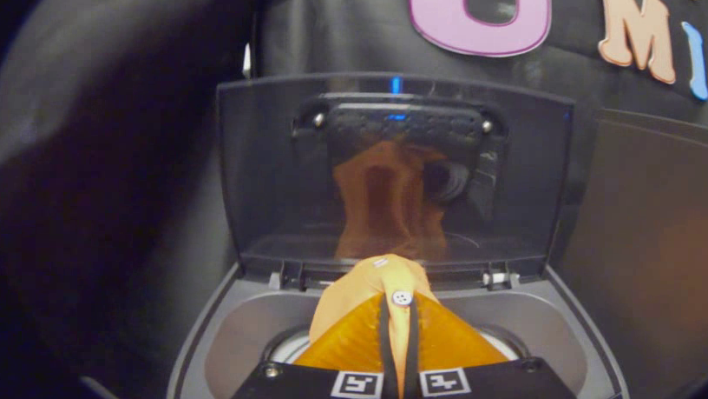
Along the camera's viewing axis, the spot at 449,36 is 387 mm out.
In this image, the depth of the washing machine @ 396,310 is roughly 117 mm.
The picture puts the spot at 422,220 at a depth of 260 mm.
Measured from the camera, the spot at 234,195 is 256 mm away.
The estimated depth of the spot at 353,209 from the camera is 259 mm.
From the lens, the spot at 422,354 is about 83 mm away.
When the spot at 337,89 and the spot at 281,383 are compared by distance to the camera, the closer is the spot at 281,383.
